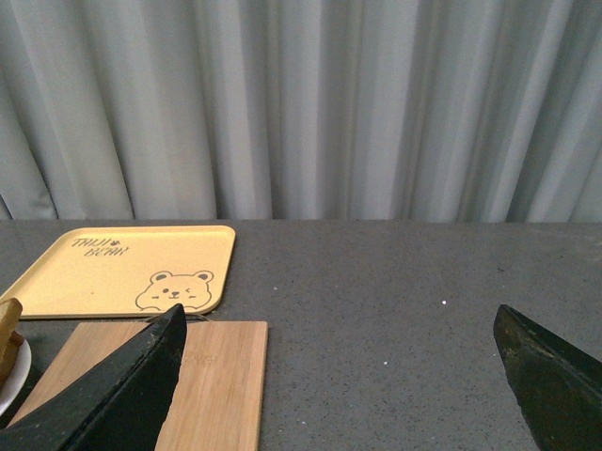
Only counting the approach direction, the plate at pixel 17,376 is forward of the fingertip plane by 183 millimetres.
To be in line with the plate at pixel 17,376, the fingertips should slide 306 millimetres left.
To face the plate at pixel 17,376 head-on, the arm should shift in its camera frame down.
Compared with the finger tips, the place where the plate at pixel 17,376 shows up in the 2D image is lower.
